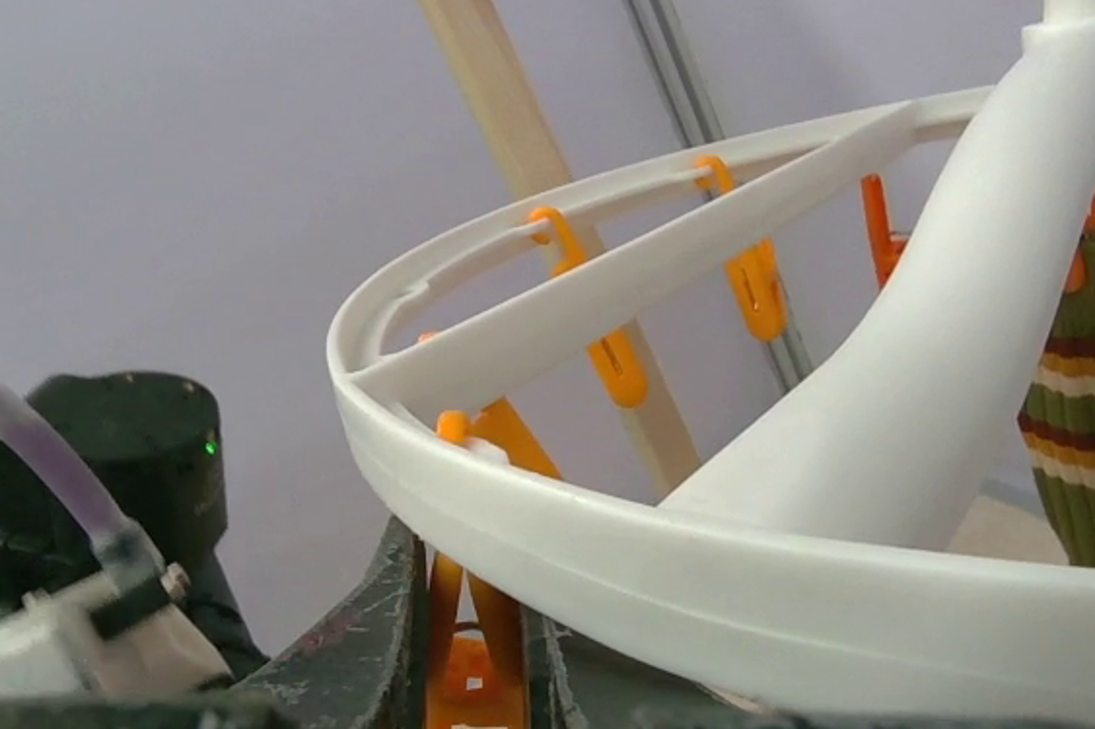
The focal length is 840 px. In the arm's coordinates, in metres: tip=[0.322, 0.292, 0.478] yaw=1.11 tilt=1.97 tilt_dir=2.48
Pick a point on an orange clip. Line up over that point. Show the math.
Orange clip: at (753, 269)
Spot straight below the gripper: (487, 531)
Offset right in the image: about 0.073 m
Offset up in the image: about 0.096 m
Image right, in the arm's axes = (cos(yaw), sin(yaw)) = (cos(1.11), sin(1.11)) = (0.445, 0.896)
Image up, in the arm's axes = (-sin(yaw), cos(yaw)) = (-0.896, 0.445)
Move = offset right * image right + offset up * image up = 0.073 * (0.445, 0.896) + 0.096 * (-0.896, 0.445) = (-0.054, 0.108) m
New position = tip + move = (0.322, 0.292) + (-0.054, 0.108) = (0.268, 0.400) m
Distance to move = sqrt((-0.054)^2 + 0.108^2) = 0.121 m
Lined up before moving (within 0.02 m)? 0.121 >= 0.02, so no
